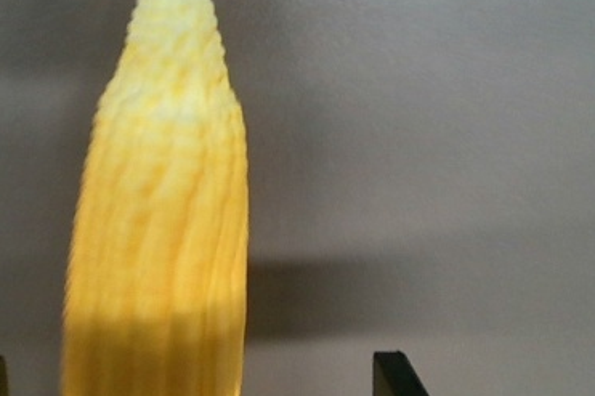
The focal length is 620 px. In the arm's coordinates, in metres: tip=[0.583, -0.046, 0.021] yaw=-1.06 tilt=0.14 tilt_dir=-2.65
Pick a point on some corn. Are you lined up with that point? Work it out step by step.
Corn: pixel (156, 278)
Spot straight below the gripper: (192, 361)
Error right in the picture ≈ -0.006 m
Error up in the picture ≈ 0.037 m
Picture right, in the arm's axes = (cos(yaw), sin(yaw)) = (cos(-1.06), sin(-1.06)) = (0.489, -0.872)
Picture up, in the arm's axes = (-sin(yaw), cos(yaw)) = (0.872, 0.489)
Move = error right · picture right + error up · picture up = -0.006 · (0.489, -0.872) + 0.037 · (0.872, 0.489) = (0.029, 0.023) m
Target = tip + move = (0.583, -0.046) + (0.029, 0.023) = (0.612, -0.023) m
Distance to move = √(0.029² + 0.023²) = 0.037 m
Lined up (within 0.02 m)? 0.037 ≥ 0.02, so no
